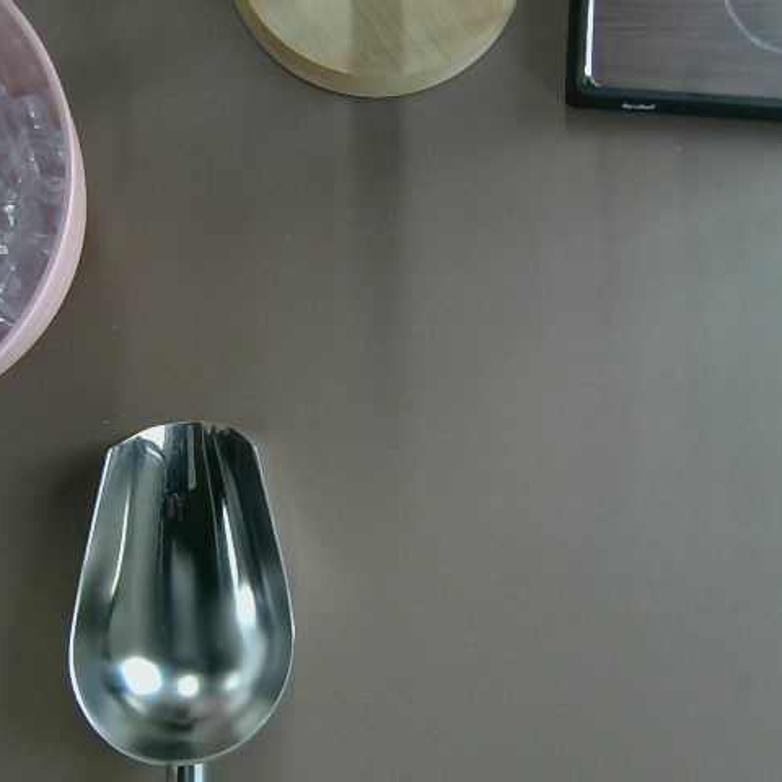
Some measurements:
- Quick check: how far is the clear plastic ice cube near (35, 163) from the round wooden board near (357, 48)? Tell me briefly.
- roughly 16 centimeters
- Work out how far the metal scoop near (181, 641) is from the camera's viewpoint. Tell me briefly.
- Depth: 34 centimeters.
